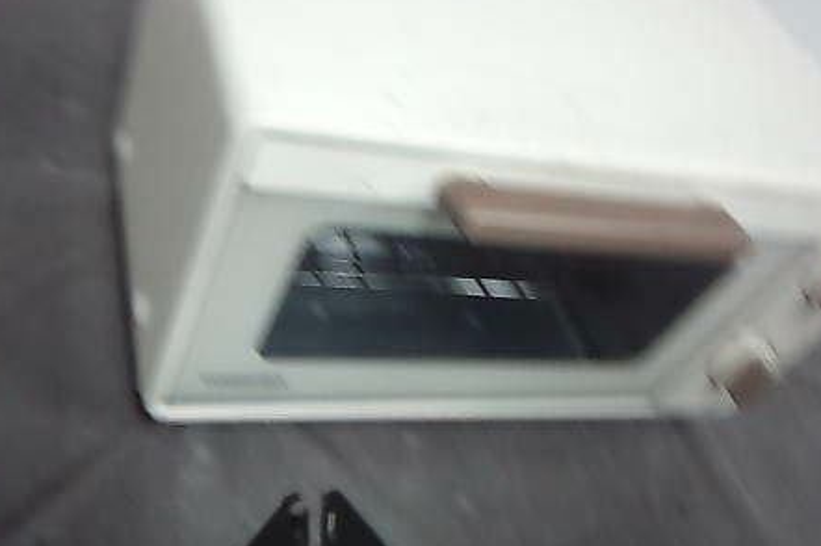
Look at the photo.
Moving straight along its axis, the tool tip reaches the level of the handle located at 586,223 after 19.1 cm.
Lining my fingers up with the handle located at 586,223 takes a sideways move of 10.0 cm to the right.
